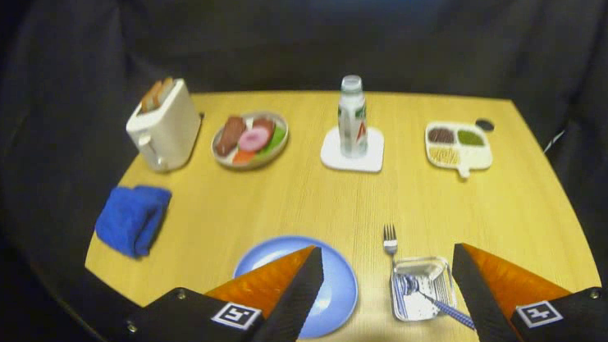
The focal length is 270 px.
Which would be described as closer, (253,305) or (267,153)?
(253,305)

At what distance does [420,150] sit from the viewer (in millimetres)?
559

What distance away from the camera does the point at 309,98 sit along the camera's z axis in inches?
30.87

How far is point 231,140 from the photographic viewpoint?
0.651m

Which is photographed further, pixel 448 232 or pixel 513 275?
pixel 448 232

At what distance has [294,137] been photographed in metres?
0.666

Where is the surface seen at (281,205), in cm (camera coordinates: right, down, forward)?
(-4.8, 7.8, 53.6)

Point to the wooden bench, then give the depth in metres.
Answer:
[319,202], 0.524 metres

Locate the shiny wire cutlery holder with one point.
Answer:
[422,289]

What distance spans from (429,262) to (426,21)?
1.994 feet

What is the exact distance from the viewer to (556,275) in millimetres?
284

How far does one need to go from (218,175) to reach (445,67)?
65.9cm

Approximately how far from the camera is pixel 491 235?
0.384 m

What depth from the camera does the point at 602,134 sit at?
0.379 m

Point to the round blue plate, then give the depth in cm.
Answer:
[340, 289], 39.1 cm

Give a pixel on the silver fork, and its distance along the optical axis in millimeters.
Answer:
(391,243), 411 millimeters

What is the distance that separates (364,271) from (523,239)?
301 millimetres

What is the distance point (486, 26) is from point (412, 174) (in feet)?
1.546

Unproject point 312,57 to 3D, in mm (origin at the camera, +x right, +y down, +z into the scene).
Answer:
(5, -361, 695)

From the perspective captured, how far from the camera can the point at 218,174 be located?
622 mm

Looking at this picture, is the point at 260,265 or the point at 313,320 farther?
the point at 260,265
